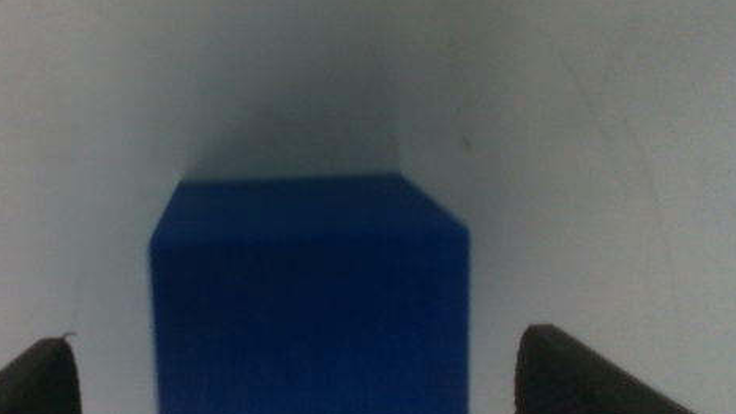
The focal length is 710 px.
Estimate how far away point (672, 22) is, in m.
0.157
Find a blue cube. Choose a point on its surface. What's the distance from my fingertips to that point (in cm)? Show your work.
Where the fingertips would meet: at (296, 389), depth ~ 11.9 cm
Blue cube: at (310, 331), depth ~ 11.6 cm
Ahead = object depth - fingertip depth = 11.6 - 11.9 = -0.3 cm
Right of the fingertips ~ 0.2 cm
Down from the fingertips ~ -1.0 cm
Total distance = sqrt(ahead**2 + right**2 + down**2) = sqrt((-0.3)**2 + 0.2**2 + (-1.0)**2) = 1.1 cm
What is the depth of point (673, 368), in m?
0.173
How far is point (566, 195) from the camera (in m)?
0.164
